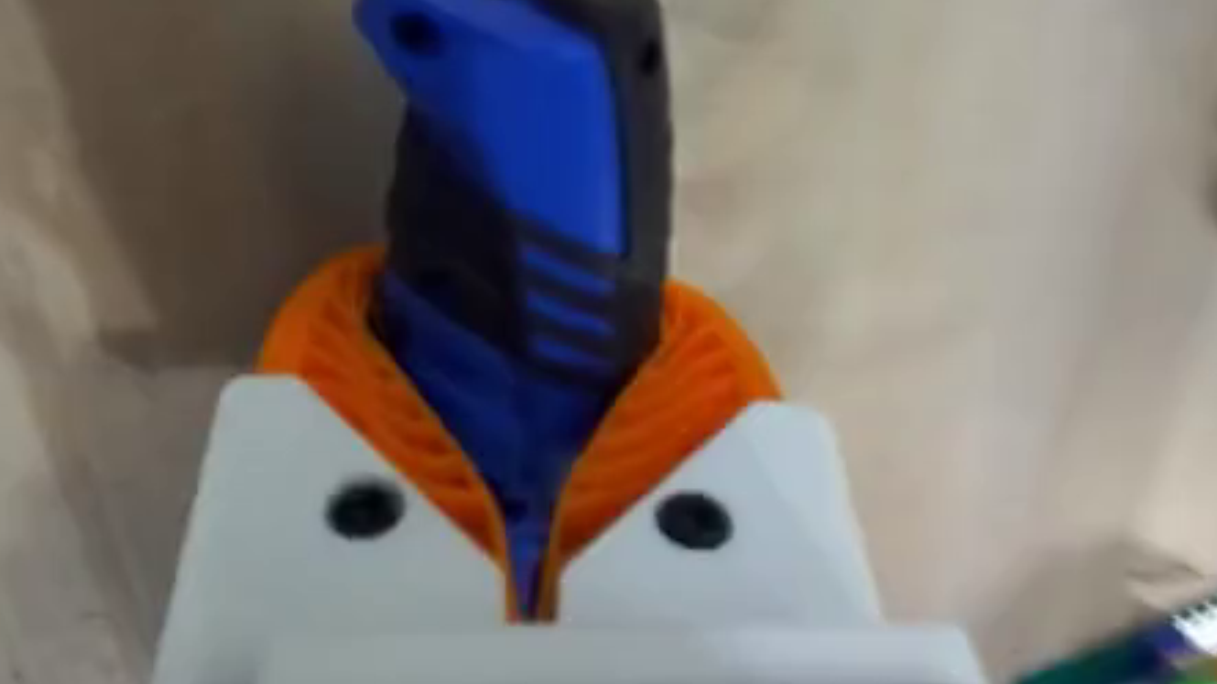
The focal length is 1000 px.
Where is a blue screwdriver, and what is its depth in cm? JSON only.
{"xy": [512, 207], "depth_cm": 15.2}
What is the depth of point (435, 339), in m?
0.167
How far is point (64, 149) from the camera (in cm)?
17.7
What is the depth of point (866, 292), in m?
0.261
